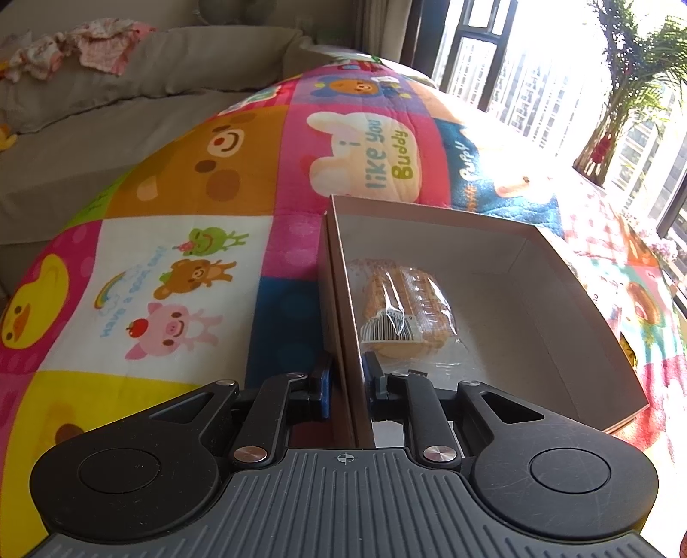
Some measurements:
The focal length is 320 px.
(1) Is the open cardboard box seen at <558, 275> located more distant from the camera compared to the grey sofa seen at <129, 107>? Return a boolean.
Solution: False
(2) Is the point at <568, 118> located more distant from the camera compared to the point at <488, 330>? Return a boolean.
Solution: True
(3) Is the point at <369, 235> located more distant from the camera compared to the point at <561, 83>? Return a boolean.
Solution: False
